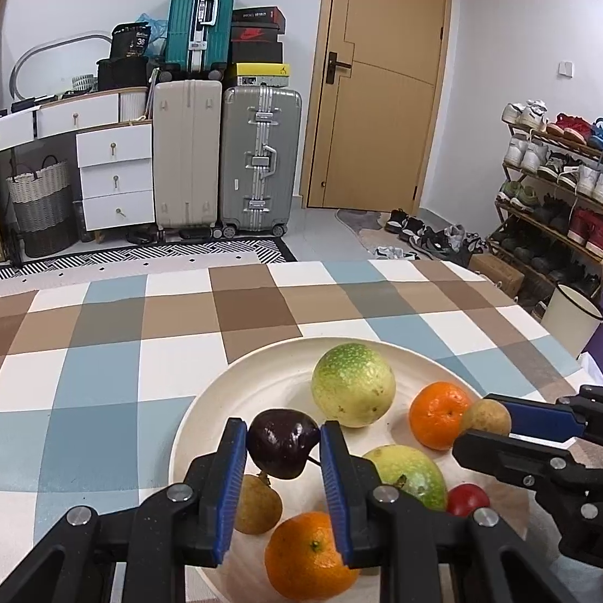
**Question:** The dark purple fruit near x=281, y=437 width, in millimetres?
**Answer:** 25 millimetres

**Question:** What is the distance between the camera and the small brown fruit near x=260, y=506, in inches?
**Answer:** 6.2 inches

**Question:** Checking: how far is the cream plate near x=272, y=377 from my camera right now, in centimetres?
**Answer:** 24.2 centimetres

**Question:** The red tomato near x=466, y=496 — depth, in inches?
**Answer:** 6.1 inches

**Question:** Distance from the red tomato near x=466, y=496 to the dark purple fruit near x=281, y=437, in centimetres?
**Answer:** 12.2 centimetres

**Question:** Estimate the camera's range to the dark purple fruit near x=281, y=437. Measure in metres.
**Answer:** 0.121 metres

